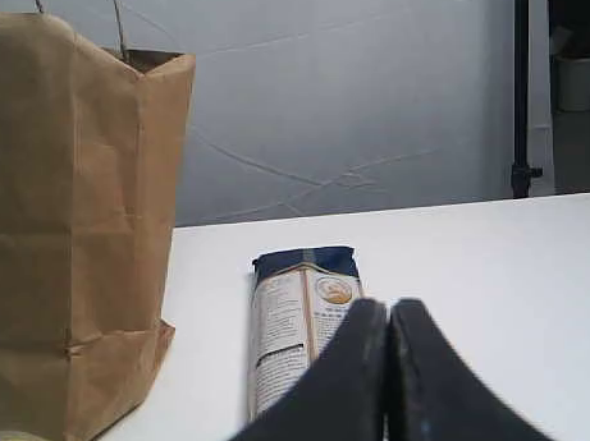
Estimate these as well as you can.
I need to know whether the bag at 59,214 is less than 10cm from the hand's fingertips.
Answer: No
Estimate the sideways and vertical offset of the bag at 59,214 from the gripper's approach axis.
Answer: Left: 18.9cm, down: 6.7cm
